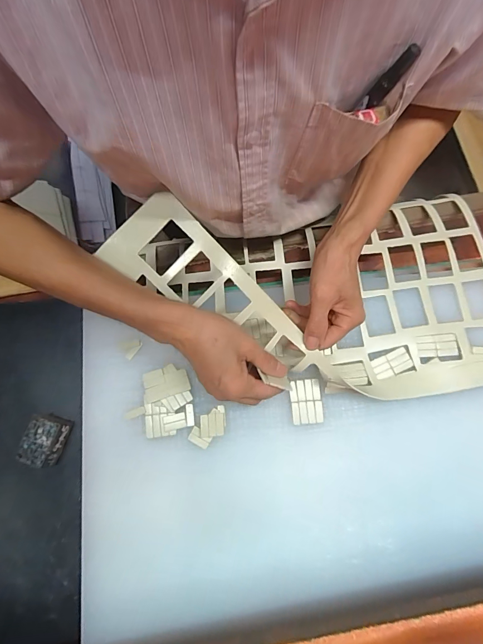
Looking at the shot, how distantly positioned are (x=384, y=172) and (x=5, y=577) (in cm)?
66.3

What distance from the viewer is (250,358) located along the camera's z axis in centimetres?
35.5

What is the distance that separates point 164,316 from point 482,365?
407 millimetres

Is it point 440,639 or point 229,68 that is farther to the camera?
point 440,639

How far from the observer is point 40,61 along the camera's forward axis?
21.6cm

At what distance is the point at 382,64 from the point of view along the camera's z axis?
26.1 centimetres

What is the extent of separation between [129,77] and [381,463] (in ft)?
1.518

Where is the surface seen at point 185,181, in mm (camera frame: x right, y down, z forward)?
(-49, -125, 297)

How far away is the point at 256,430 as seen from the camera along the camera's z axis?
0.416 meters

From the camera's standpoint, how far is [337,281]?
0.345 meters

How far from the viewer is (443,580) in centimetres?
35.3

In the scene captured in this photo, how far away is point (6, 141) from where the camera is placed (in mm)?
280

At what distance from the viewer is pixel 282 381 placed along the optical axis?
1.199 feet

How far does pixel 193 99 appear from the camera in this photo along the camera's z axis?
0.239m

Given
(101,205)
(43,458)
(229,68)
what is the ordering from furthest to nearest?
(101,205) > (43,458) > (229,68)

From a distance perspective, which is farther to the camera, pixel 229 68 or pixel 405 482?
pixel 405 482

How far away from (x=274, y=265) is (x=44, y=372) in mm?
363

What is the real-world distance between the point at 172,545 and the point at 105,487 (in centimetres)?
10.4

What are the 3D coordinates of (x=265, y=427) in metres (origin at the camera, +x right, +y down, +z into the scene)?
(0.031, 0.134, 0.415)

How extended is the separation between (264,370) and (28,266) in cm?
24.9

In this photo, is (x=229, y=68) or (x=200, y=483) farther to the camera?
(x=200, y=483)

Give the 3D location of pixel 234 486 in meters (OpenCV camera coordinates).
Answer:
(-0.007, 0.205, 0.407)

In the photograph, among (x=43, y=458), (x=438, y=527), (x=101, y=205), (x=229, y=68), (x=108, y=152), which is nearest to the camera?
(x=229, y=68)
